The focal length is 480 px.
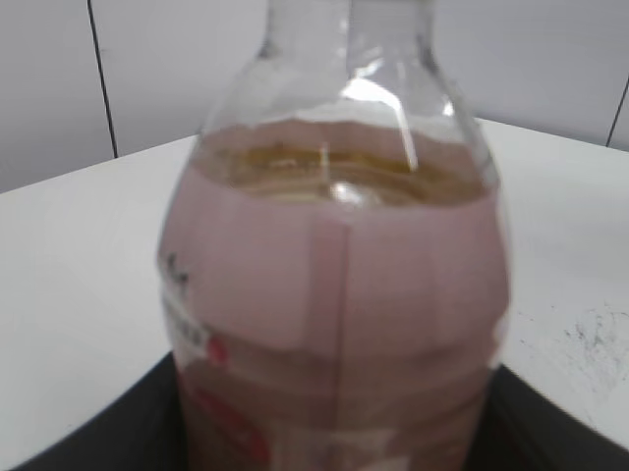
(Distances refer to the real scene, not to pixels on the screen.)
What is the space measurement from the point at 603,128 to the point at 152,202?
0.471 m

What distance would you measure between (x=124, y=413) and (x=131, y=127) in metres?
0.503

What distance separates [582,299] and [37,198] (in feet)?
1.202

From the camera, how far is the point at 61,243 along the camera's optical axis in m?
0.307

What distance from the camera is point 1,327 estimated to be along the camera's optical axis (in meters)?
0.242

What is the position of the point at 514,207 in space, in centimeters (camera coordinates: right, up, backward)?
(15.5, 1.1, -38.1)

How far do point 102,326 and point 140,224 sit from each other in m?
0.103

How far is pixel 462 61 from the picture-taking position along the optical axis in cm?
57.3

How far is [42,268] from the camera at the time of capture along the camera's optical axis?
0.285 metres

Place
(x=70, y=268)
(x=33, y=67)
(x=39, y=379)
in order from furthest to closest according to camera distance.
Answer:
(x=33, y=67), (x=70, y=268), (x=39, y=379)

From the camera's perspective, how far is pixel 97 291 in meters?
0.274

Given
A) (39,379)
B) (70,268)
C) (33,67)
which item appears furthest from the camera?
(33,67)

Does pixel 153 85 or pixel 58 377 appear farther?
pixel 153 85

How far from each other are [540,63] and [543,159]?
0.390 feet

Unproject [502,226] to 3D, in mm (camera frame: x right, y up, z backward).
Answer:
(132, -3, -345)

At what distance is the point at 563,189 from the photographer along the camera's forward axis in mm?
427

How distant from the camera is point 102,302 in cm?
26.7

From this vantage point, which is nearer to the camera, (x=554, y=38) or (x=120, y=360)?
(x=120, y=360)

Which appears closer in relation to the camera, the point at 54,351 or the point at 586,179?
the point at 54,351

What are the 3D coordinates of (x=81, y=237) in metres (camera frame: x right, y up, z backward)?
(-0.153, -0.010, -0.315)

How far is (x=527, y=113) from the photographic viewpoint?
22.01 inches

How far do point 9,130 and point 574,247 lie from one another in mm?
483

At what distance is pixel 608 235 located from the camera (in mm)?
366
